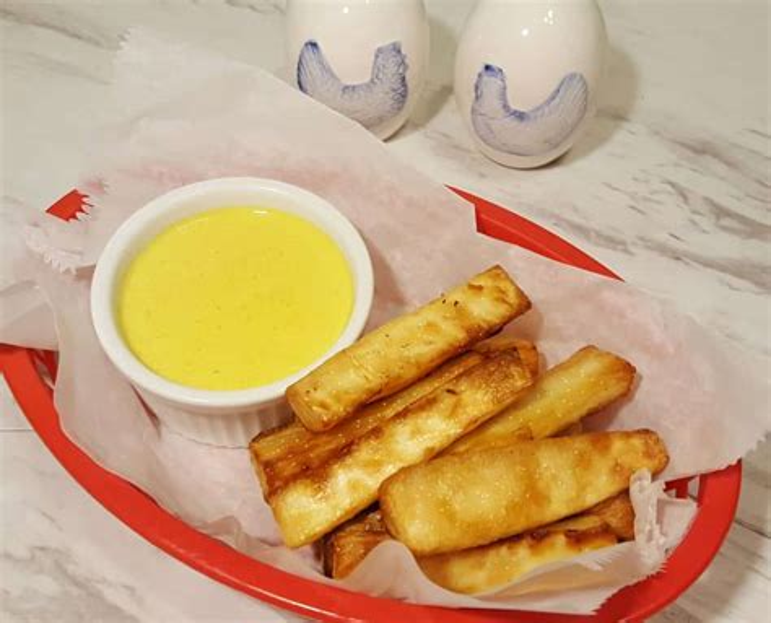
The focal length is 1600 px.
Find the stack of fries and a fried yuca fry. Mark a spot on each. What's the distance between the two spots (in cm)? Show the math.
Stack of fries: pixel (456, 446), depth ≈ 45.7 cm
Fried yuca fry: pixel (490, 557), depth ≈ 43.6 cm
Difference across the image ≈ 3.0 cm
Depth difference = 45.7 - 43.6 = 2.1 cm
Total distance = √(difference across the image² + depth difference²) = √(3.0² + 2.1²) = 3.7 cm
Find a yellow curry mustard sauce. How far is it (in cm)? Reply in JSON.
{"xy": [235, 298], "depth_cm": 50.2}
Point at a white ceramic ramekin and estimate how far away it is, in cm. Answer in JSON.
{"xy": [199, 402], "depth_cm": 47.4}
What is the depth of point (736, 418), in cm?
46.6
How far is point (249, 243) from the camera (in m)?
0.522
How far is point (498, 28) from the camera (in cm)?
56.9
